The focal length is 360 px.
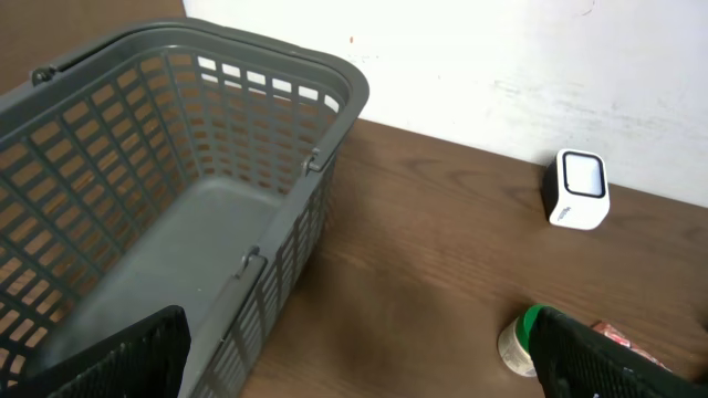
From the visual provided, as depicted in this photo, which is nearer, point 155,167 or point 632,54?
point 155,167

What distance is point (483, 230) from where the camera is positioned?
0.611 meters

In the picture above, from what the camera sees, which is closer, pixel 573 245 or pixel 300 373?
pixel 300 373

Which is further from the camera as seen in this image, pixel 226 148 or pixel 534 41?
pixel 534 41

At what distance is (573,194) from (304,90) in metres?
0.468

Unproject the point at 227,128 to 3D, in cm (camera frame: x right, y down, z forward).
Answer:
(-18.1, -9.9, 50.3)

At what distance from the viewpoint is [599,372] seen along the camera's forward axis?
69 mm

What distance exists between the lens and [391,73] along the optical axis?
2.238ft

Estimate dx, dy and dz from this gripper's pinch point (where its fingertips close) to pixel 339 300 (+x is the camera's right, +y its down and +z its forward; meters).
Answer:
(-0.024, 0.110, 0.417)

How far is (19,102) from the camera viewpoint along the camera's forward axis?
1.046 ft

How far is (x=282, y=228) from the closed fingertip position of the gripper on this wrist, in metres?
0.175

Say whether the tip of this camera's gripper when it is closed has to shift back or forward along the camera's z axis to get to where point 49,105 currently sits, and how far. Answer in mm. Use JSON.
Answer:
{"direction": "forward", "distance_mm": 247}

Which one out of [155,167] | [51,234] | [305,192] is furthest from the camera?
[155,167]

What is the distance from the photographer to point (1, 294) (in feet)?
1.138

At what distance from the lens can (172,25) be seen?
1.381ft

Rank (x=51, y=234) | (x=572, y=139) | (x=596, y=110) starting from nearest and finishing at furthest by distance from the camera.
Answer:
(x=51, y=234) → (x=596, y=110) → (x=572, y=139)

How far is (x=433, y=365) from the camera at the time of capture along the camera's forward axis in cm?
46.7

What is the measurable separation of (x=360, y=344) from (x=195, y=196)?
1.117 ft

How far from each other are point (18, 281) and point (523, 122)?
0.774m

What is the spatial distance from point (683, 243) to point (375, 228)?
0.551 metres

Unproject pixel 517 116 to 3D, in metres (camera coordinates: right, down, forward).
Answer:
(0.302, -0.156, 0.673)

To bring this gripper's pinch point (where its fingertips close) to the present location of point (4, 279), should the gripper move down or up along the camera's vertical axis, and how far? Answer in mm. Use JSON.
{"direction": "down", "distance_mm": 45}

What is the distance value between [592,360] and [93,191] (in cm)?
51.0

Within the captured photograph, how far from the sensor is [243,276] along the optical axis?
9.10 inches

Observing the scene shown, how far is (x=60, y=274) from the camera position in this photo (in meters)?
0.404

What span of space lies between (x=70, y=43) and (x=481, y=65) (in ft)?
2.100

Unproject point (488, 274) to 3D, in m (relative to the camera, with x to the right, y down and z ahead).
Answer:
(0.206, 0.118, 0.559)
